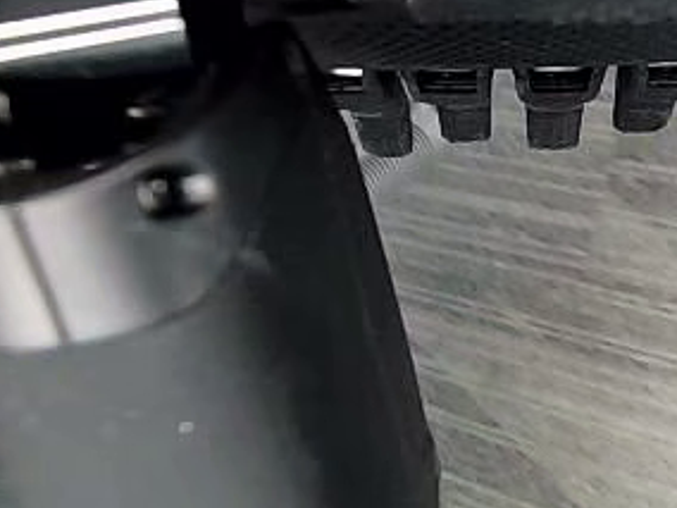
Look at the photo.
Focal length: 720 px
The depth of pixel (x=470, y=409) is 28.3 in.
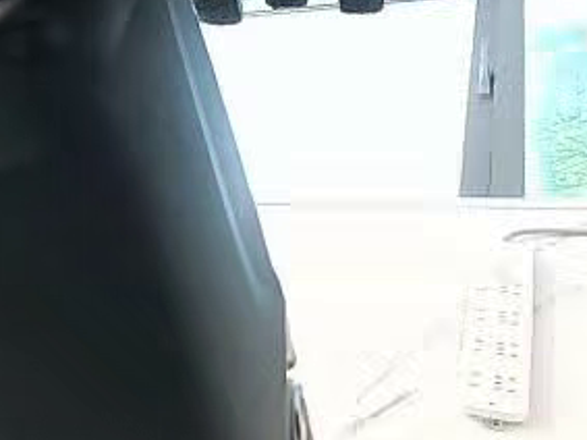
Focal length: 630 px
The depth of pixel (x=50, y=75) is 1.9 in.
